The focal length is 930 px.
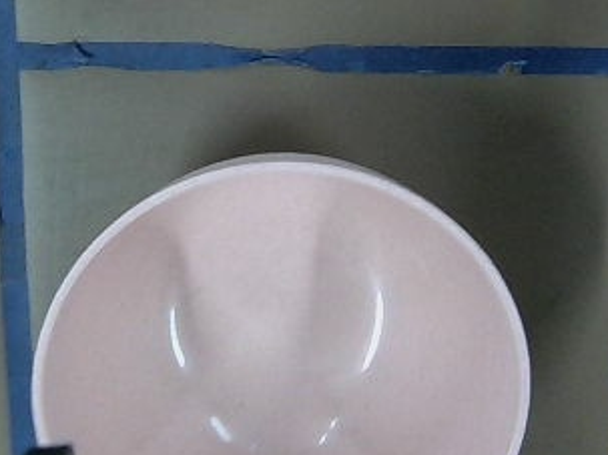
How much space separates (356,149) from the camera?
0.33 metres

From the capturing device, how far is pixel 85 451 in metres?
0.31

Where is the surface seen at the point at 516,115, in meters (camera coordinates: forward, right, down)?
(0.324, 0.075, -0.039)

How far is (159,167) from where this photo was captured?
12.96 inches

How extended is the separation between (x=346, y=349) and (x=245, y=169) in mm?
102

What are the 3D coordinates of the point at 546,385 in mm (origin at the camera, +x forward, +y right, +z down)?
(364, 92, 60)

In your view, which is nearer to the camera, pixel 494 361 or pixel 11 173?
pixel 494 361

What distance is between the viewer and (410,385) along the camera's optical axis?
337 millimetres

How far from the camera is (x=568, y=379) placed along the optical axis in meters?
0.36

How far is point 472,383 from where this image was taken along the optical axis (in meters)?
0.31

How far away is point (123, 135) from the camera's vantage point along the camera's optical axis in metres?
0.32

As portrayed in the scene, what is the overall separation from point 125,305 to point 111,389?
0.092 feet

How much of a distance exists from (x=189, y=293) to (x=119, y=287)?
0.04 metres

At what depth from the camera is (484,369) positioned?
303 mm

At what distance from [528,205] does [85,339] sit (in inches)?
6.34

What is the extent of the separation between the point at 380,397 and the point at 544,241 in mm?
82

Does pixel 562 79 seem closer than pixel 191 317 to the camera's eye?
Yes

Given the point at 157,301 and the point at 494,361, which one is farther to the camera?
the point at 157,301

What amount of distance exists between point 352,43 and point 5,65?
11.9cm

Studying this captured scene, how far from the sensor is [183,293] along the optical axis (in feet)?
1.13

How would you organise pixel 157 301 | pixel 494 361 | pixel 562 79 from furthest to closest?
pixel 157 301, pixel 562 79, pixel 494 361

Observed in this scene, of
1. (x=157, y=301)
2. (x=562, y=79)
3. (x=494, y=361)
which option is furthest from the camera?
(x=157, y=301)

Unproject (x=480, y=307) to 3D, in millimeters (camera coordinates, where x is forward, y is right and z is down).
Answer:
(290, 54, 24)
